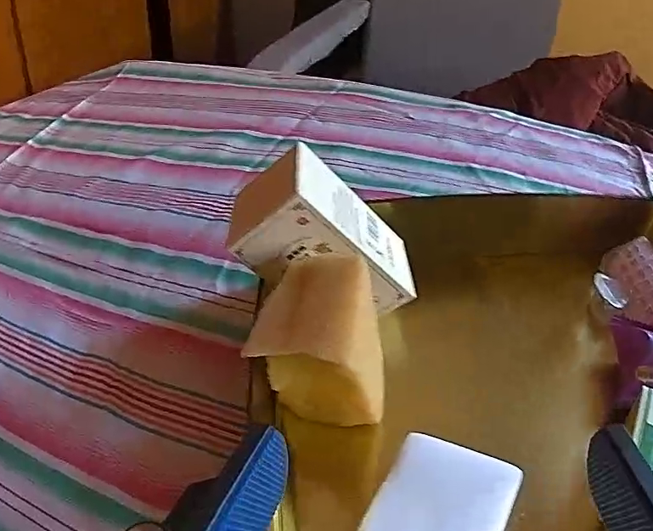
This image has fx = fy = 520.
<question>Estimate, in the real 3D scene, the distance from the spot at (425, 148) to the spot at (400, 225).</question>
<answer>164 mm</answer>
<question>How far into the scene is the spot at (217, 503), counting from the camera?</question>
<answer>90 mm</answer>
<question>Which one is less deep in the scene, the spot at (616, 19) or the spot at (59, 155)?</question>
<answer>the spot at (59, 155)</answer>
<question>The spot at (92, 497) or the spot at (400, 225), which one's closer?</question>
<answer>the spot at (92, 497)</answer>
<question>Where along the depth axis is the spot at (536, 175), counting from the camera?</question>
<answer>433 mm</answer>
